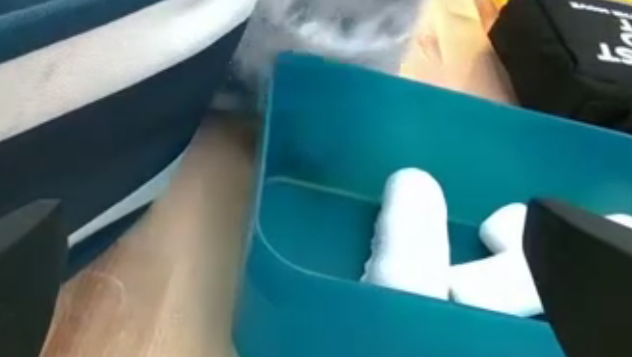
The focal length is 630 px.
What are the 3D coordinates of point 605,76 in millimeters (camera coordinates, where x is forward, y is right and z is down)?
(386, 169, -61)

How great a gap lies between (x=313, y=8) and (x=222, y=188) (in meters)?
0.09

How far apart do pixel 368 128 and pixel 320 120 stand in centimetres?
2.3

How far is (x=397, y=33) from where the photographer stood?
1.008 ft

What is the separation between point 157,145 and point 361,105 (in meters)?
0.11

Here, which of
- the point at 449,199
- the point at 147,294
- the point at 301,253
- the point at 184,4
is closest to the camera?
the point at 184,4

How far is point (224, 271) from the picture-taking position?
0.25 meters

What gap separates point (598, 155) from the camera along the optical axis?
30.2cm

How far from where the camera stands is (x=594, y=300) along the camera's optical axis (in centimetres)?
9.6

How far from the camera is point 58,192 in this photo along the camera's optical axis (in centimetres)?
17.9

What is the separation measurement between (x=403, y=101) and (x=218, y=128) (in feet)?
0.32

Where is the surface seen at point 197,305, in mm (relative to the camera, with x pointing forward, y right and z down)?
(238, -46, 48)

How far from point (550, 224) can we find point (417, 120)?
0.632 feet

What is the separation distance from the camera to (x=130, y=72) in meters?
0.17

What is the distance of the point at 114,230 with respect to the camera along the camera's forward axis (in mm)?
236

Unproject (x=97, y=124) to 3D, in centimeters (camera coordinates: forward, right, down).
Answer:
(17.2, -6.3, -1.5)

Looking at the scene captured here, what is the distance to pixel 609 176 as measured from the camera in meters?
0.31

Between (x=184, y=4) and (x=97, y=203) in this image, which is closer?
(x=184, y=4)

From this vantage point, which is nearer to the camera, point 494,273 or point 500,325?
point 500,325

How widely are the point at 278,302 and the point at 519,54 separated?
318 mm

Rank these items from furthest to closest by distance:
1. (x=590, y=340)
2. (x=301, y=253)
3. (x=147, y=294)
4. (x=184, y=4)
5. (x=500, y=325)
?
(x=301, y=253), (x=147, y=294), (x=500, y=325), (x=184, y=4), (x=590, y=340)

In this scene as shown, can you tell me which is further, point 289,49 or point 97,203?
point 289,49

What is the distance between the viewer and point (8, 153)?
14.7 cm
